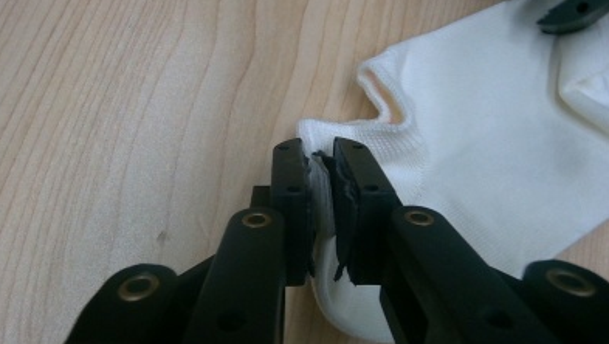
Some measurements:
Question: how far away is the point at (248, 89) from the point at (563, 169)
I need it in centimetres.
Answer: About 10.4 centimeters.

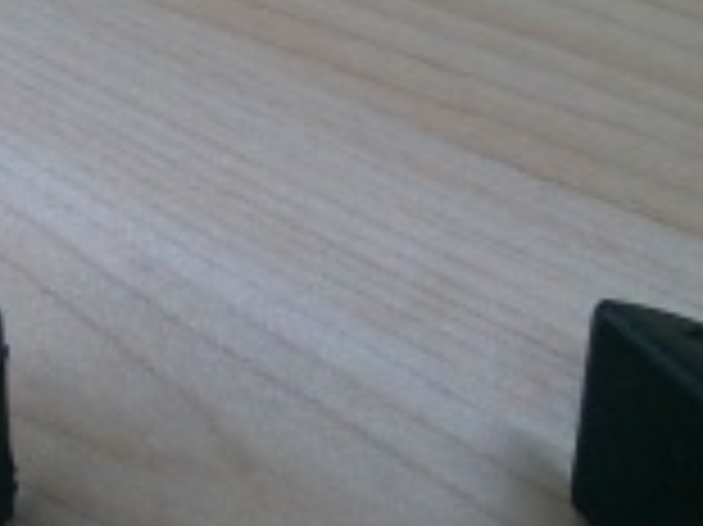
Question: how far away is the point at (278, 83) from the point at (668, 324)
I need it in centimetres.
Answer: About 6.9 centimeters.

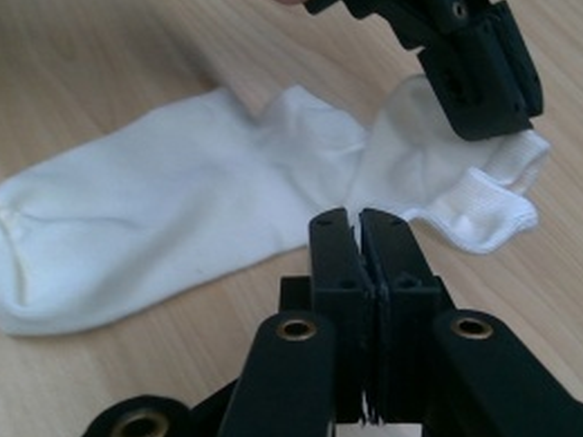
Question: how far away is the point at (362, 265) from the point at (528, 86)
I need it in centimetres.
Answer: About 10.7 centimeters.

